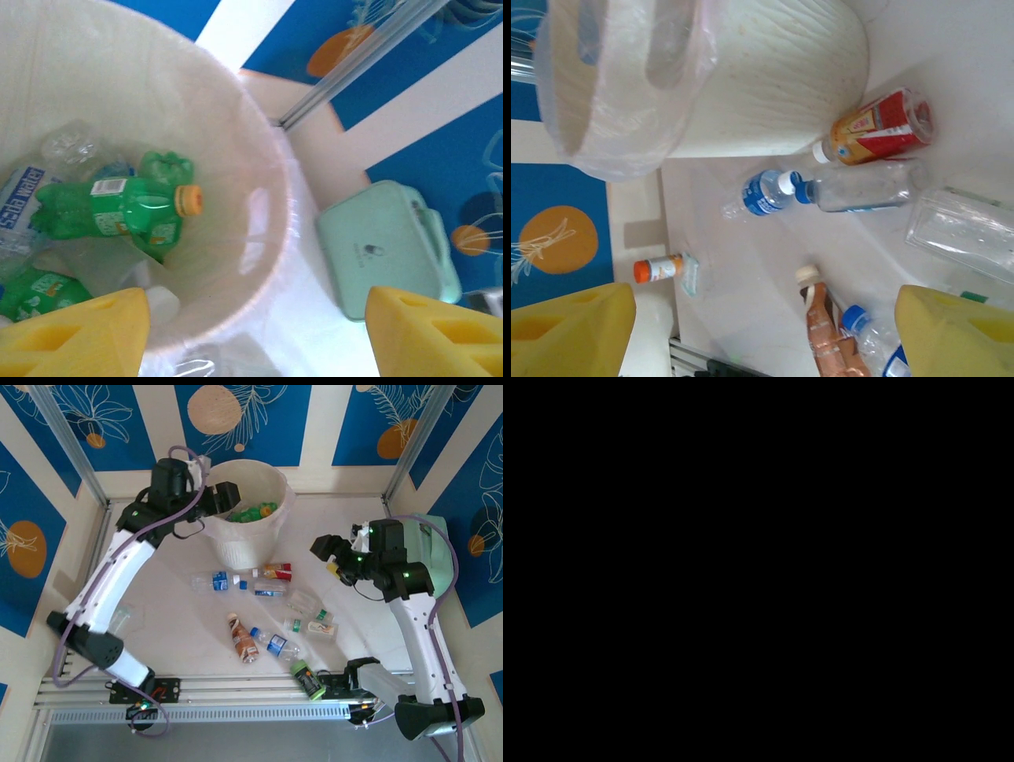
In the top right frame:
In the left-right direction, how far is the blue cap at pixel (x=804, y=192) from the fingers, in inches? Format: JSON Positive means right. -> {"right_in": 2.1}
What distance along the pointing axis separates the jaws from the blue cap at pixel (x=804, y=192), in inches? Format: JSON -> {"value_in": 11.4}
